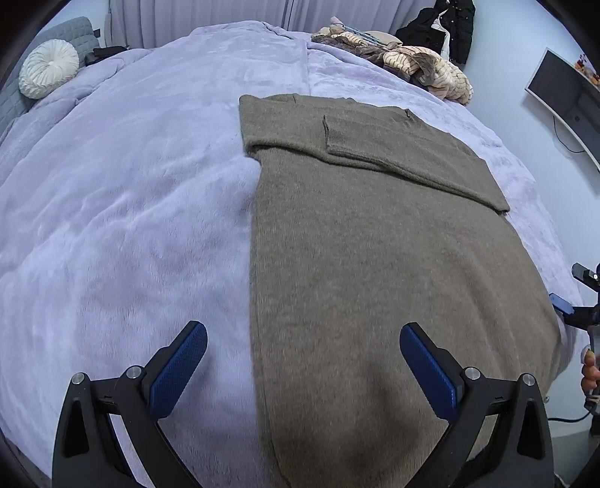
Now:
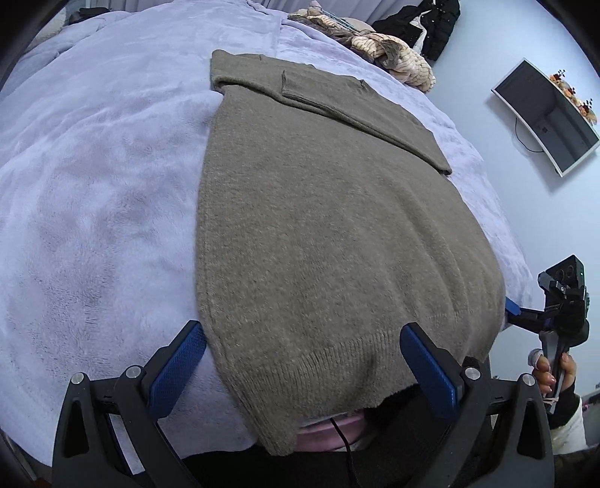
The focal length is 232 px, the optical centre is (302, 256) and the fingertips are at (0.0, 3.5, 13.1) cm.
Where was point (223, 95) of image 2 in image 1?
[260, 165]
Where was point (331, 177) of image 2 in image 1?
[395, 273]
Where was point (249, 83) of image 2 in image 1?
[288, 144]
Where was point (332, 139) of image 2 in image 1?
[391, 208]
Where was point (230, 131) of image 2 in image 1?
[275, 223]
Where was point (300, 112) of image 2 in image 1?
[350, 173]
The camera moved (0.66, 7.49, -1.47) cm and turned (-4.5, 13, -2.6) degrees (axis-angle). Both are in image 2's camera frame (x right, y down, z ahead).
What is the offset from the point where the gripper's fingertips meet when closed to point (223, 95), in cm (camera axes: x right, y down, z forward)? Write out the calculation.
In image 1: (260, 165)
Lens distortion: too large to triangulate
Depth by eye ≈ 21.5 cm
Right of the camera ≈ -9.3 cm
Down from the camera ≈ -19.1 cm
From the fingertips = (right, down, depth) − fingertips = (-9.3, -19.1, 21.5) − (0.0, 3.5, 13.1) = (-9.3, -22.6, 8.4) cm
Would closing now pinch that exact spot? no
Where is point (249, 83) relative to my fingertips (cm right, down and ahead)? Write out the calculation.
In image 1: (288, 144)
Lens distortion: too large to triangulate
Depth by eye ≈ 22.0 cm
Right of the camera ≈ -6.4 cm
Down from the camera ≈ -21.0 cm
From the fingertips = (right, down, depth) − fingertips = (-6.4, -21.0, 22.0) − (0.0, 3.5, 13.1) = (-6.4, -24.5, 8.9) cm
Would closing now pinch that exact spot? no
